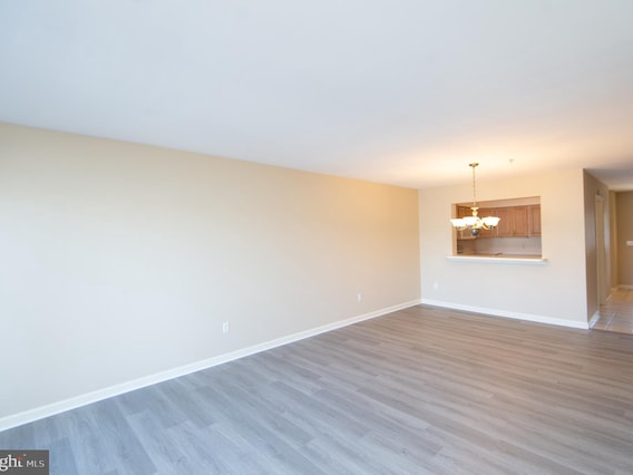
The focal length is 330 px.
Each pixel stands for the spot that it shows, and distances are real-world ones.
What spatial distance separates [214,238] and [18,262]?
1677mm

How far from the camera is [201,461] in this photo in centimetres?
222

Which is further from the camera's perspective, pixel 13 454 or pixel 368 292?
pixel 368 292

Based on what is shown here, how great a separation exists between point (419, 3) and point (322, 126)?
61.7 inches

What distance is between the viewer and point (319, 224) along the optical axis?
16.3 ft

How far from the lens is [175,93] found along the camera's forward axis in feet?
7.36

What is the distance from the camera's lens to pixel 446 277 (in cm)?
638

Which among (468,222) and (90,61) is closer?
(90,61)

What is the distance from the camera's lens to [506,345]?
13.6 feet

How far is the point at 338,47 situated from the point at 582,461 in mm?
2884

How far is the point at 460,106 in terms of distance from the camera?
2.44 meters

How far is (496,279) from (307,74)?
5.20 metres

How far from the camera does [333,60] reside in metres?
1.83

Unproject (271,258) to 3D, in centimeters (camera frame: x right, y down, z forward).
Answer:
(-59, 28, 439)

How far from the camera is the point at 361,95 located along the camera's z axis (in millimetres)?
2261

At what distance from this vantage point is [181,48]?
1.72 metres

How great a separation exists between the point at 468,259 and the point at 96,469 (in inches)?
228

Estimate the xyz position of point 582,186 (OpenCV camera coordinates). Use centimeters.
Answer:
(393, -75, 468)

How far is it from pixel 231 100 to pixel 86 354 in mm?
2617

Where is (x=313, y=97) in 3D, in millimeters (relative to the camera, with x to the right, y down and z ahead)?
(-15, -982, 2305)

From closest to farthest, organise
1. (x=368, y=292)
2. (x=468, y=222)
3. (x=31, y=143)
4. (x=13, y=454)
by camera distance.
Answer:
(x=13, y=454) → (x=31, y=143) → (x=468, y=222) → (x=368, y=292)

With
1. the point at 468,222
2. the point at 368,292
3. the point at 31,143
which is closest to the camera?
the point at 31,143

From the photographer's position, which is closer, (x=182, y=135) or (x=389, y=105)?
(x=389, y=105)
